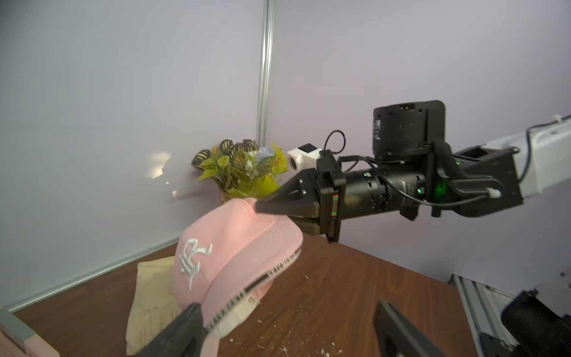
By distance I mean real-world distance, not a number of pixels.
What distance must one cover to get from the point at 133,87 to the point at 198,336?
20.66 inches

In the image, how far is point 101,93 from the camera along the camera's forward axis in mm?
391

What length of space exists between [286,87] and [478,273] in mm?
752

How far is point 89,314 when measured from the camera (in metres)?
0.352

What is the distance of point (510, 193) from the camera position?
0.211 meters

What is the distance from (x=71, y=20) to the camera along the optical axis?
33.9 centimetres

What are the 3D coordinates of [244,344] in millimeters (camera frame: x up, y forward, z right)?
(-231, 331, -68)

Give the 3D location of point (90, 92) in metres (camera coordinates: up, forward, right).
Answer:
(0.179, 0.378, -0.368)

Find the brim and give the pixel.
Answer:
(253, 283)

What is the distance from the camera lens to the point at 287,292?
1.448ft

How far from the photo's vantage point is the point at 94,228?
0.433 m

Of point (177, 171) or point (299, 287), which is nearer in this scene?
point (299, 287)

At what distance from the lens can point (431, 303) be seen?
0.454 metres

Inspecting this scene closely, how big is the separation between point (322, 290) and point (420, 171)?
1.075 feet

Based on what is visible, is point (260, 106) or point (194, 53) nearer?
point (194, 53)

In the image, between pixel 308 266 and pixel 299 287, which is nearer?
pixel 299 287

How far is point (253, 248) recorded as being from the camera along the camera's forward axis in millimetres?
176
